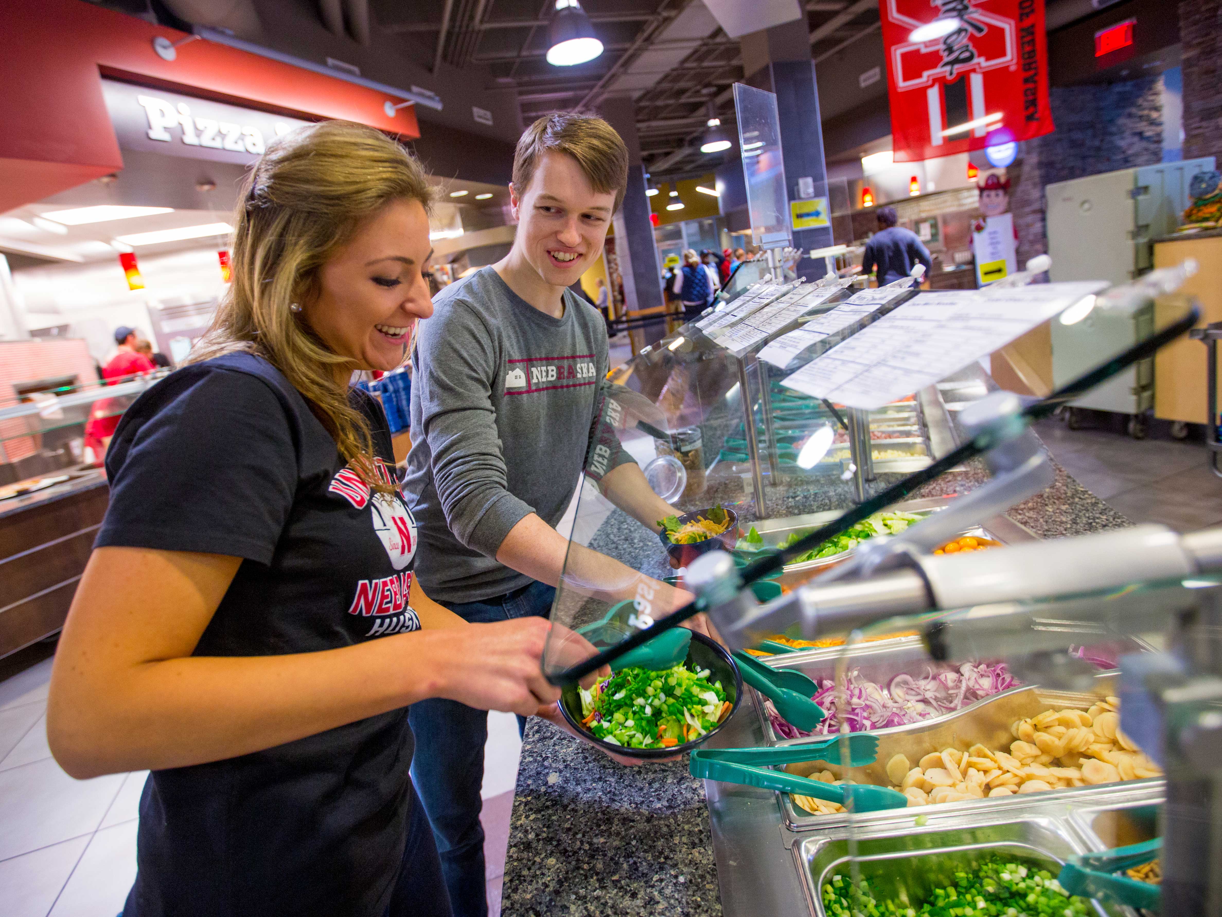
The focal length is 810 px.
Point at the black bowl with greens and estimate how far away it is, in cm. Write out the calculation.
Location: (662, 704)
Endpoints: (569, 724), (741, 682)
Span in pixels = √((741 - 569)² + (724 - 682)²) = 177 px
Actual span ≈ 15.0 cm
Depth = focal length × actual span / span in pixels = 810 × 15.0 / 177 = 68.6 cm
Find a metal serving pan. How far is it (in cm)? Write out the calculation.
Location: (959, 738)
Endpoints: (780, 800), (1117, 686)
Span in pixels = √((1117 - 780)² + (800 - 686)²) = 356 px
Actual span ≈ 31.8 cm
Depth = focal length × actual span / span in pixels = 810 × 31.8 / 356 = 72.4 cm
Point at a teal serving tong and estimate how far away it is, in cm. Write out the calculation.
Location: (798, 784)
Endpoints: (688, 764), (906, 803)
Span in pixels = √((906 - 688)² + (803 - 764)²) = 221 px
Actual span ≈ 16.6 cm
Depth = focal length × actual span / span in pixels = 810 × 16.6 / 221 = 60.8 cm
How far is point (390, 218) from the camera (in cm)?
60.8
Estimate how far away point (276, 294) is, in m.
0.580
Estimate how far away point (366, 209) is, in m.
0.592
